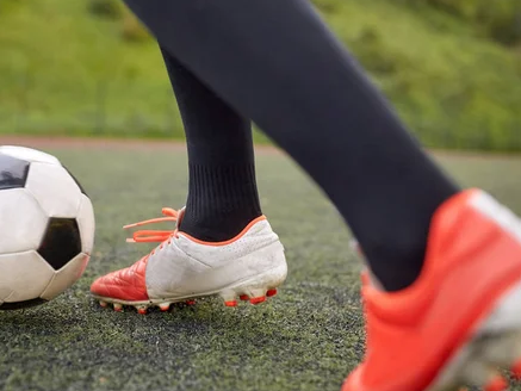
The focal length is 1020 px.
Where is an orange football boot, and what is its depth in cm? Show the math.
Location: (196, 267)
Opposite edges: (91, 286), (284, 255)
Size in pixels = √((284 - 91)² + (286 - 255)²) = 195 px
Real size ≈ 26.1 cm
Depth = focal length · real size / size in pixels = 1020 · 26.1 / 195 = 136.5 cm
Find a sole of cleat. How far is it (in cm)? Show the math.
Location: (228, 292)
Opposite edges: (101, 304), (285, 278)
Size in pixels = √((285 - 101)² + (304 - 278)²) = 186 px
Real size ≈ 24.4 cm
Depth = focal length · real size / size in pixels = 1020 · 24.4 / 186 = 133.8 cm
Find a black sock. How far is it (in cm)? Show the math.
Location: (215, 161)
Opposite edges: (162, 49), (231, 237)
Size in pixels = √((231 - 162)² + (237 - 49)²) = 200 px
Real size ≈ 26.7 cm
Depth = focal length · real size / size in pixels = 1020 · 26.7 / 200 = 136.2 cm
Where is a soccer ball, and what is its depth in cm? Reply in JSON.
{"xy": [10, 228], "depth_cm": 131.3}
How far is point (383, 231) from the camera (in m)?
1.000
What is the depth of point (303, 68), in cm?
100.8
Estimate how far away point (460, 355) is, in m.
0.970
